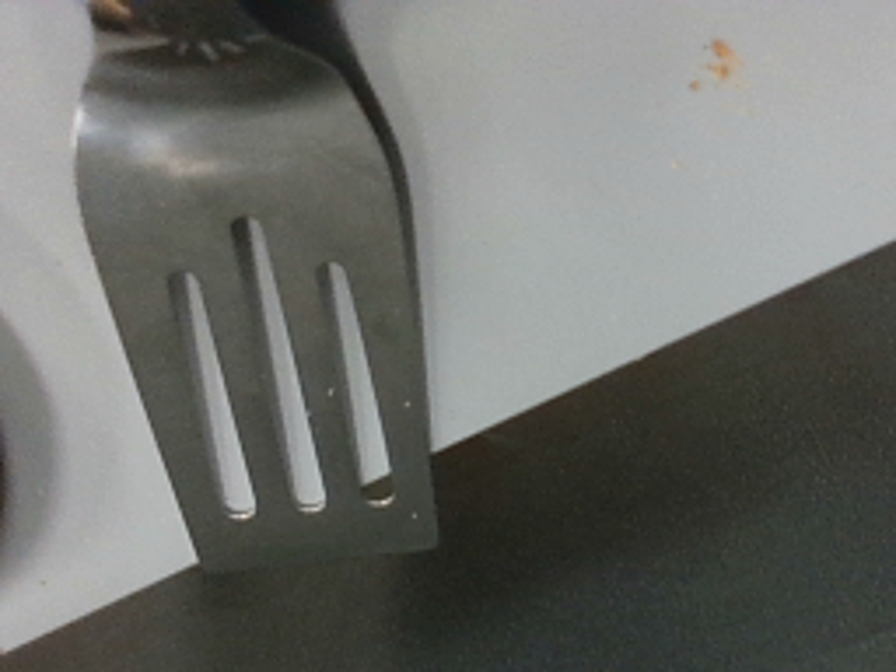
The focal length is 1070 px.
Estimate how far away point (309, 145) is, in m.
0.142
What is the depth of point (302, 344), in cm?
16.2
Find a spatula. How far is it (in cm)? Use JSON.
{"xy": [239, 183], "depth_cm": 14.4}
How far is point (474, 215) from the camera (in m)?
0.154
